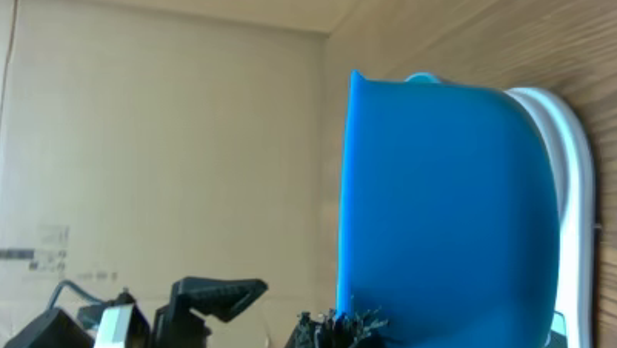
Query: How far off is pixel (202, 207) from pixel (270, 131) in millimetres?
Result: 221 mm
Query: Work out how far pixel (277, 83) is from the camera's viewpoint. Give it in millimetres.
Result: 1113 mm
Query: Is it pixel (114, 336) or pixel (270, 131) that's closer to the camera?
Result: pixel (114, 336)
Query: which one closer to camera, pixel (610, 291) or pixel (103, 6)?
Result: pixel (610, 291)
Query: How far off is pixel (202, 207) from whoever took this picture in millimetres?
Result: 1107 mm
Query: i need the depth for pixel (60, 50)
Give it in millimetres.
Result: 1000 mm
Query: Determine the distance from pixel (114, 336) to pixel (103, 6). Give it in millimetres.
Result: 806 mm
